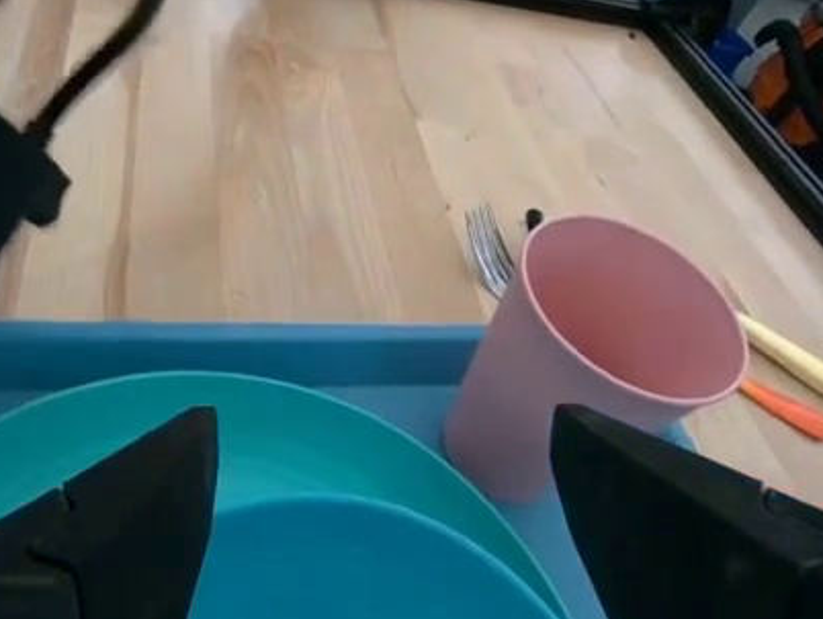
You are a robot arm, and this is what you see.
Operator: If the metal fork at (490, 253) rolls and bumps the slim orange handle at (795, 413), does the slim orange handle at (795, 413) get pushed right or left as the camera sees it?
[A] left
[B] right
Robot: B
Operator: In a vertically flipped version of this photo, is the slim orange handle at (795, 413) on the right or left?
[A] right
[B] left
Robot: A
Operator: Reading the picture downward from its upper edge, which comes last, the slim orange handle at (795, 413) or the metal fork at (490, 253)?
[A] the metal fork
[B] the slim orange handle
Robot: B
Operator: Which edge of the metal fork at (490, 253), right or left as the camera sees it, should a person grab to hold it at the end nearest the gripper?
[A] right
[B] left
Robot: B
